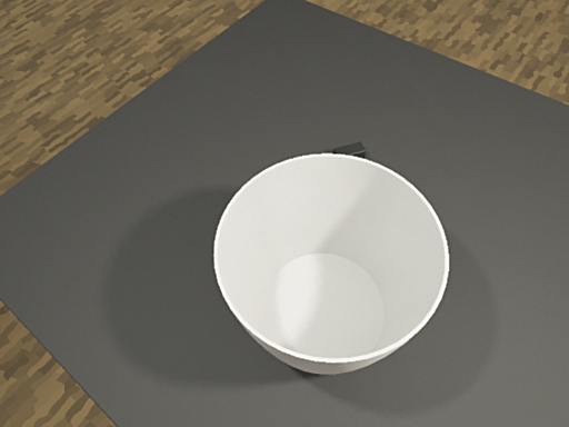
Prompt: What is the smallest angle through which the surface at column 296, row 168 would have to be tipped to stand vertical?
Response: 3°.

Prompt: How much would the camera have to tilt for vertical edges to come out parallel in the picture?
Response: 58°.

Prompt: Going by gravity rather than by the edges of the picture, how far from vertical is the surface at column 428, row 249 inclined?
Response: 5°.

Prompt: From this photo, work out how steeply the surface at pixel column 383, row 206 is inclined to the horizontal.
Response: 83°.

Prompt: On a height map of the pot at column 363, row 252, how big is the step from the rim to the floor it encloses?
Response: 198 mm.

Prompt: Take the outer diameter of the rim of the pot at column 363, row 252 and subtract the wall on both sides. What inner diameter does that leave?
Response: 234 mm.

